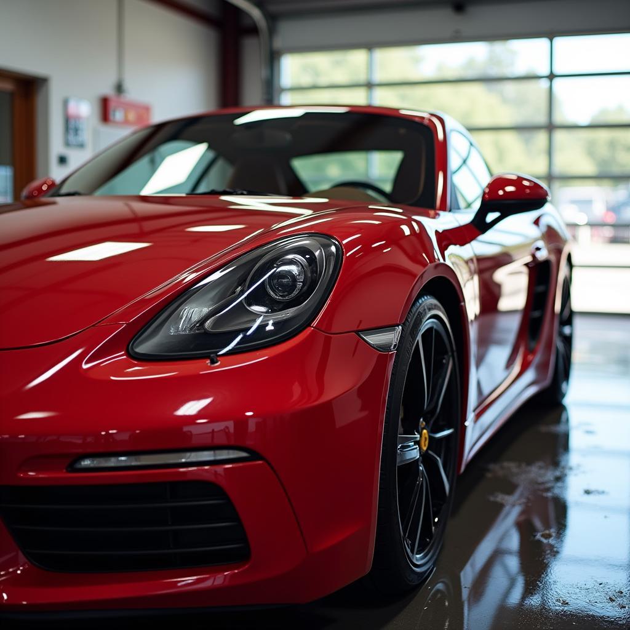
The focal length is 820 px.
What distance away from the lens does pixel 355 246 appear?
1523 millimetres

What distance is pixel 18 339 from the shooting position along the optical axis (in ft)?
4.42

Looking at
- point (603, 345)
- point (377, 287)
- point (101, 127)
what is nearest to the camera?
point (377, 287)

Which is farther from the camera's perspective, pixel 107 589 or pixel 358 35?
pixel 358 35

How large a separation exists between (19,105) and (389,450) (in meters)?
7.37

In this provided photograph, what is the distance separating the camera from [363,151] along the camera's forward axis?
99.0 inches

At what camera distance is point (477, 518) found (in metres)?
2.29

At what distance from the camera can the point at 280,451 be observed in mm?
1256

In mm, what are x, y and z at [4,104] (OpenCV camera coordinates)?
(-2907, -1968, 7664)

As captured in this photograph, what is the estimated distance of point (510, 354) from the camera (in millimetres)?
2742

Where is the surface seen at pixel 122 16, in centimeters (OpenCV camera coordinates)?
(-209, -324, 888)

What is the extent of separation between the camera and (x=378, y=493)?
1.48 metres

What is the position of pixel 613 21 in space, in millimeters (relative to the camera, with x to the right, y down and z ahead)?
(3550, -3485, 9727)

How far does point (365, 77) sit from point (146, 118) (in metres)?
3.06

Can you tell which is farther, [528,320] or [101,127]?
[101,127]

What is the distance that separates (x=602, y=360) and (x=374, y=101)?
20.5ft

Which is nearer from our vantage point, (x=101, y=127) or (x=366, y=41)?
(x=101, y=127)

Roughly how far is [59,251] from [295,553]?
76 cm

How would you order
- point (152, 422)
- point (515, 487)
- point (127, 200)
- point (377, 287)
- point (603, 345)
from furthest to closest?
point (603, 345)
point (515, 487)
point (127, 200)
point (377, 287)
point (152, 422)

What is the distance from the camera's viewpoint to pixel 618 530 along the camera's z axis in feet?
7.23

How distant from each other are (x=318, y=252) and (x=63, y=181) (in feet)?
4.77

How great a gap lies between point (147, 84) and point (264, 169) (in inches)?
290

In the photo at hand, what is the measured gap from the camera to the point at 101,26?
28.1 feet
